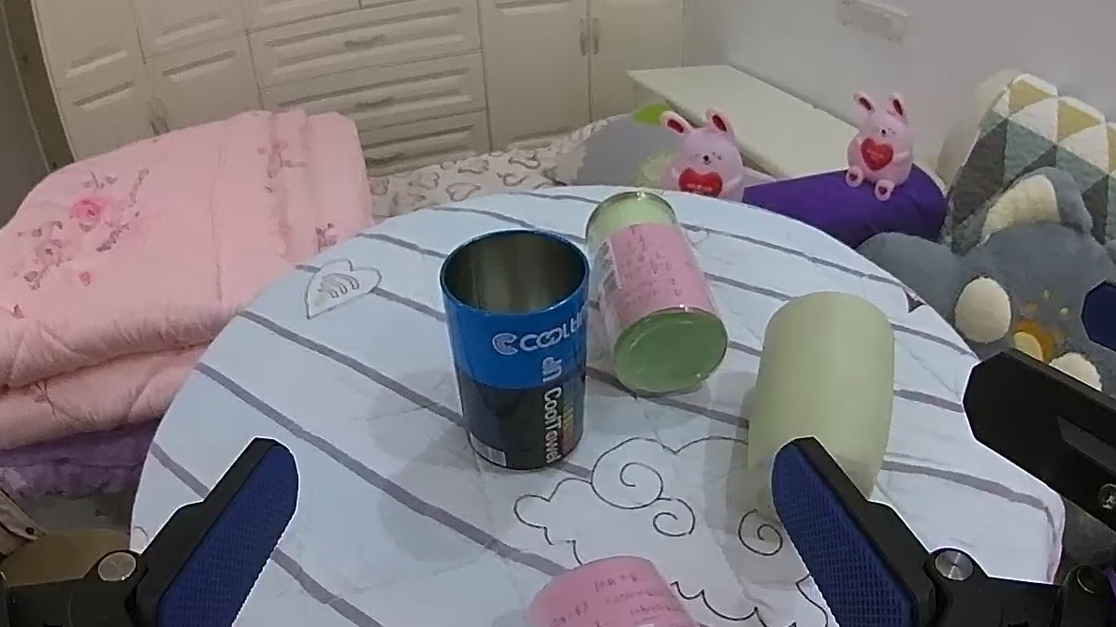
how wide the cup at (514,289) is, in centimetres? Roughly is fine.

Looks like 6 centimetres.

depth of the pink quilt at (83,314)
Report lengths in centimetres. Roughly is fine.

It's about 66 centimetres away.

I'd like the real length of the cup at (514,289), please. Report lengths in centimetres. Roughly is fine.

12 centimetres.

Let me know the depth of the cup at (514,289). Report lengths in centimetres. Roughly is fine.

Close to 28 centimetres.

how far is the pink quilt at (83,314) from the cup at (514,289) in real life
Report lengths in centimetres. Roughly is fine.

Best guess: 75 centimetres.

